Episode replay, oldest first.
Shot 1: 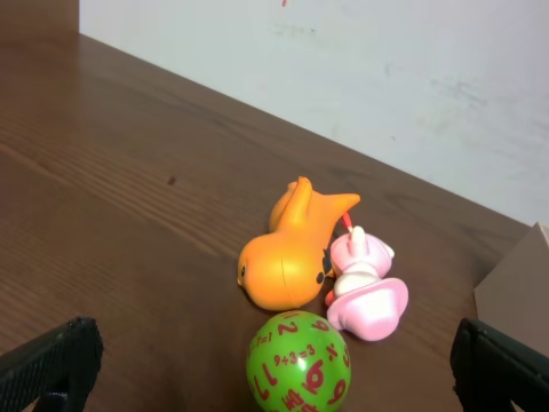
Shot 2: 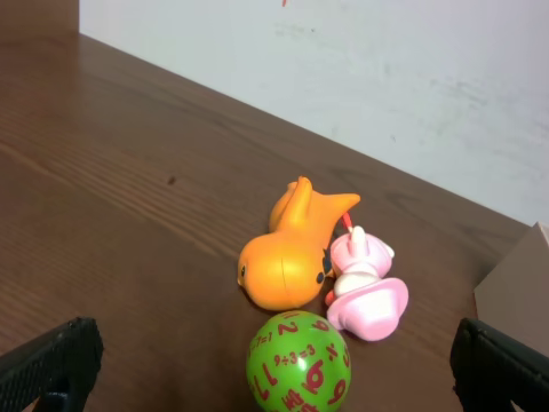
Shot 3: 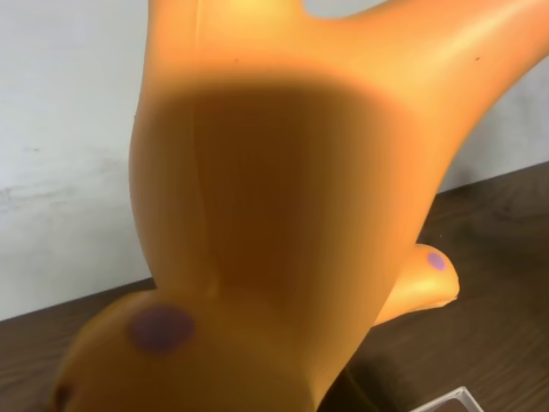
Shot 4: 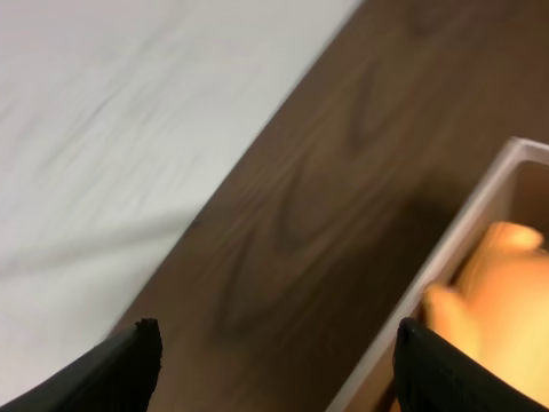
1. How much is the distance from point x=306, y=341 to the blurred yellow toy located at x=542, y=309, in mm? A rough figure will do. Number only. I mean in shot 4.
156
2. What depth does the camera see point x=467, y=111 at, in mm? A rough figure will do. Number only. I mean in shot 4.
304
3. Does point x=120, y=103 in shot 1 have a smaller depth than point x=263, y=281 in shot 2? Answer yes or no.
No
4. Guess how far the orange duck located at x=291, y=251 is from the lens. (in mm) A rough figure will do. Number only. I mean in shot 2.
281
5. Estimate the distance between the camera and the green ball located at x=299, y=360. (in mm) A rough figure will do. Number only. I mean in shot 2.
212
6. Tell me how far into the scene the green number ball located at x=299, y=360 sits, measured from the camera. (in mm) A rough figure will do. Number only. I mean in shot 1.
212
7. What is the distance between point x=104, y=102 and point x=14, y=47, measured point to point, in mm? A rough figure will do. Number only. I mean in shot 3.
59
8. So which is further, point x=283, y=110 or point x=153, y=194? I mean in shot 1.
point x=283, y=110
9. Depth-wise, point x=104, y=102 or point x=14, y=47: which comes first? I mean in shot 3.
point x=14, y=47
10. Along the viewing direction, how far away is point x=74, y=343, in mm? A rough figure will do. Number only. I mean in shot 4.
330
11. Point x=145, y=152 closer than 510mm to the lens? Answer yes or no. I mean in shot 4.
Yes
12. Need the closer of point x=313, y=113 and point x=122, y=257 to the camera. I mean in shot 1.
point x=122, y=257
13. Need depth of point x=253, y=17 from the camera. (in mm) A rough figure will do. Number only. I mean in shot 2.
562
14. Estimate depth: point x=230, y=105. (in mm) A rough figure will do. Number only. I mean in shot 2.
608
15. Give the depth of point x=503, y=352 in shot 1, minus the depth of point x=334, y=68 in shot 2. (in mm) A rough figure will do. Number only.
-490
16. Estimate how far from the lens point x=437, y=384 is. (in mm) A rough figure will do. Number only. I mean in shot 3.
372
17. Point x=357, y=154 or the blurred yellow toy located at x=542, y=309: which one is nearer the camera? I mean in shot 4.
blurred yellow toy located at x=542, y=309
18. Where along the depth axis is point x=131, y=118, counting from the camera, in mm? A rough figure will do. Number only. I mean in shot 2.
486
